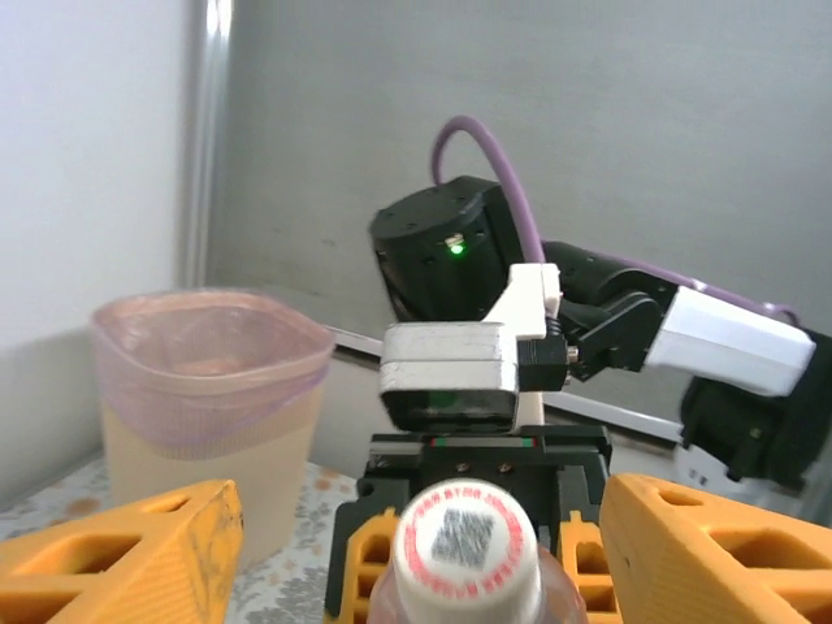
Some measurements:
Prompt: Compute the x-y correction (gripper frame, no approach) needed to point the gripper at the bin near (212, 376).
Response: Left 198 mm, down 196 mm

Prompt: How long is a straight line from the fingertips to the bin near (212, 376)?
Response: About 446 mm

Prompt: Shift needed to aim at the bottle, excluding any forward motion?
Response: Right 9 mm, down 12 mm

